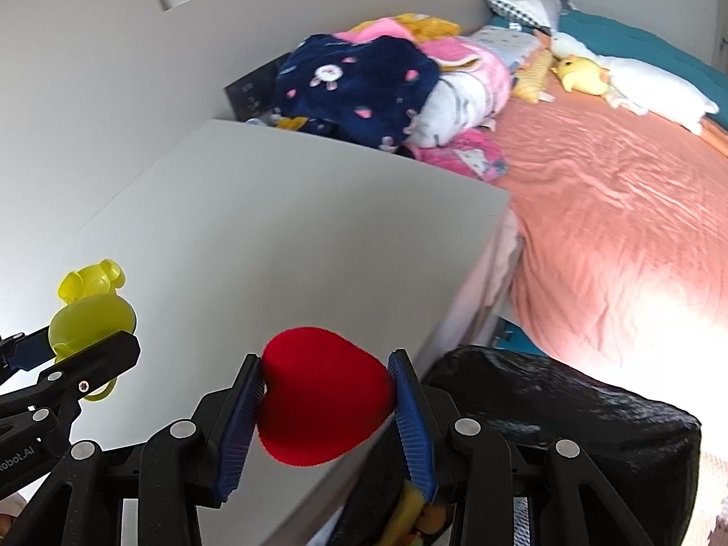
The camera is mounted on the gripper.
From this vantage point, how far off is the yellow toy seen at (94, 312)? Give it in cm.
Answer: 14.3
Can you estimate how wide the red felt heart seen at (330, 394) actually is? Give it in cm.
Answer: 4.1
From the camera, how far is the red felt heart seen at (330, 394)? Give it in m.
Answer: 0.101
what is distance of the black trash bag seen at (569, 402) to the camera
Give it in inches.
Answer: 10.1
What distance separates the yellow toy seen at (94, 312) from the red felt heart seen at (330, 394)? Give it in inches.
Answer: 4.9
